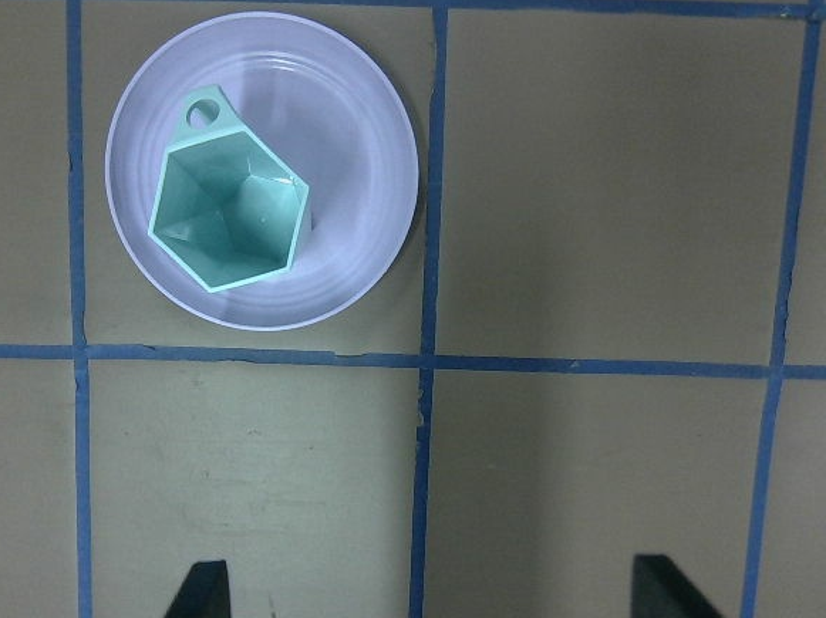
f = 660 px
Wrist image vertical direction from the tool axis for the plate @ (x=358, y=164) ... up
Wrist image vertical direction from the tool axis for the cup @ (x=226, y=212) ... up
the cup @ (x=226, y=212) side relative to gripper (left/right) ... left
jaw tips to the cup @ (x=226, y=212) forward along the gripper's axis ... 29.1 centimeters
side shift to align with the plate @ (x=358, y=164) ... 2.5 centimeters left
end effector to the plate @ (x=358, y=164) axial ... 29.3 centimeters
